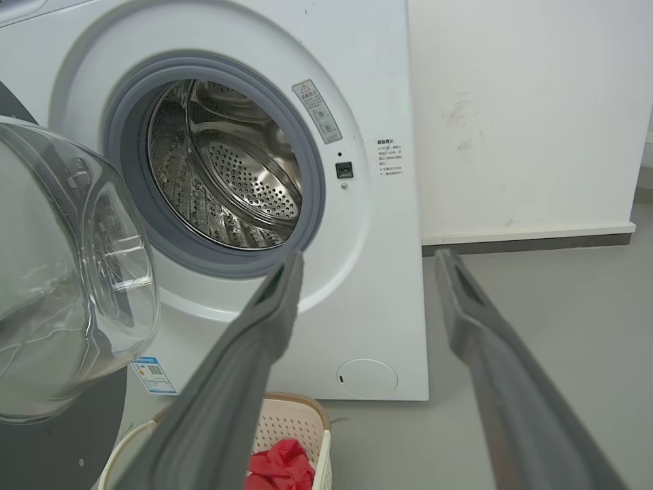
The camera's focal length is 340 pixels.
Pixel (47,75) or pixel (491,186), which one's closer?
Pixel (47,75)

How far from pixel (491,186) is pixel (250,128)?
71.0 cm

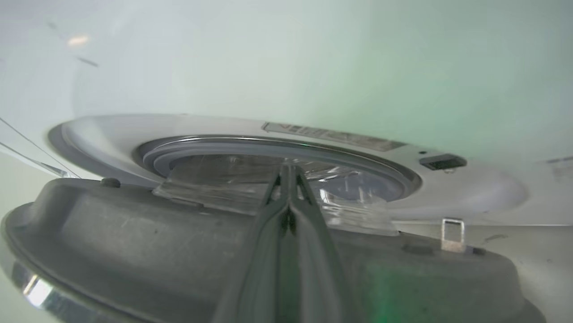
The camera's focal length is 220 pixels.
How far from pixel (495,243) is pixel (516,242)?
3.6 cm

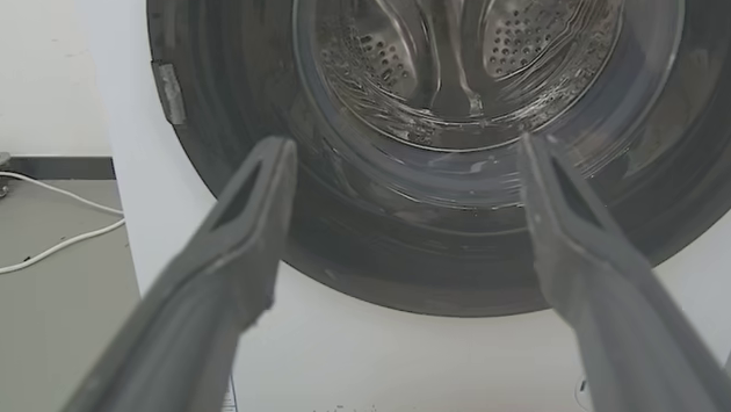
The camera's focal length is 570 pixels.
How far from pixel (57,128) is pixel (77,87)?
10.6 cm

